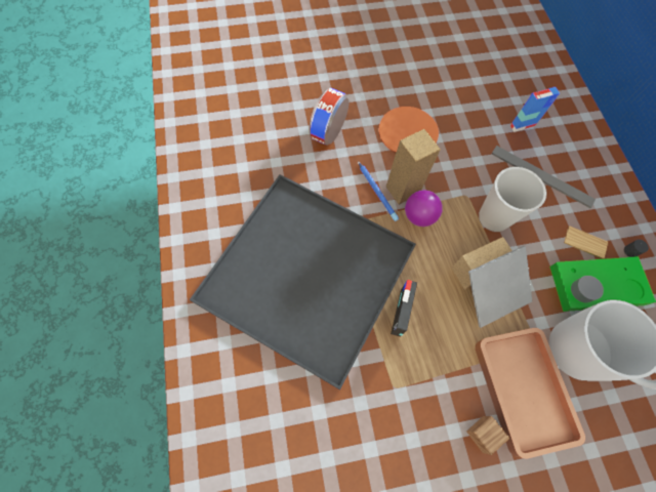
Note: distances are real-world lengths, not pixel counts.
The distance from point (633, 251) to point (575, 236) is 8.3 cm.
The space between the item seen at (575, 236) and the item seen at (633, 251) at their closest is 2.7 cm.
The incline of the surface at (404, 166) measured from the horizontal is 90°.
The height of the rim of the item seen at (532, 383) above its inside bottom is 1.6 cm.
